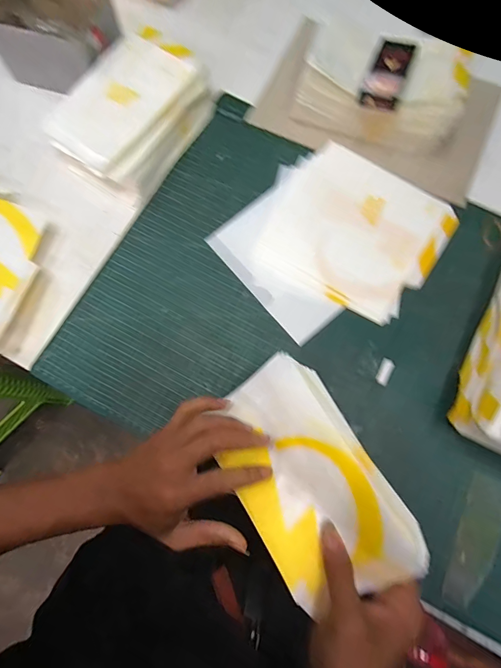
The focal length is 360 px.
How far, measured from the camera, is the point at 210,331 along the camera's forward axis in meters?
0.419

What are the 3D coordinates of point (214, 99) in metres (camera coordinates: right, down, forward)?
(-0.051, -0.329, 0.500)

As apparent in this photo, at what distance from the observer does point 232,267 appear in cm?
43.8

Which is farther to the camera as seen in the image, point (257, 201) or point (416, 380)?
point (257, 201)

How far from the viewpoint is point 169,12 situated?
561 mm

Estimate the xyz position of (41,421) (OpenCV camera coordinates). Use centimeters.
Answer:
(-62.4, 26.2, 106.3)

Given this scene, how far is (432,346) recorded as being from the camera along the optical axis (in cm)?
40.9

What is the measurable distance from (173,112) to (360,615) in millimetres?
544

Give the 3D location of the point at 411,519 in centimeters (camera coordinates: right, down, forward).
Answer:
(12.6, 14.6, 27.9)

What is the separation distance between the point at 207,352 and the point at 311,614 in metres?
0.260

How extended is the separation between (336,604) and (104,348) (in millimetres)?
333

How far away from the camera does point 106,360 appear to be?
41.2 cm

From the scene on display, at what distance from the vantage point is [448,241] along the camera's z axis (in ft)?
1.456

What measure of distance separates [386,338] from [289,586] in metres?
0.269

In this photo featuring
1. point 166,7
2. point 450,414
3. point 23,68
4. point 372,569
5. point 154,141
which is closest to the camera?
point 372,569

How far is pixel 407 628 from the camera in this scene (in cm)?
26.5

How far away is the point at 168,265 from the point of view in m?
0.438

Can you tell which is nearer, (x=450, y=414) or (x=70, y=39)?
(x=450, y=414)

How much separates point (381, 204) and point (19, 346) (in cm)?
47.6

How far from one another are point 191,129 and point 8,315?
327 mm

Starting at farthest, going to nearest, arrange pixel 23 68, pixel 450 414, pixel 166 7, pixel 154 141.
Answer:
pixel 166 7 > pixel 23 68 > pixel 154 141 > pixel 450 414

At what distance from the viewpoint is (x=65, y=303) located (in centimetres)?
42.3

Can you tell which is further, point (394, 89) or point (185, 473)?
point (394, 89)
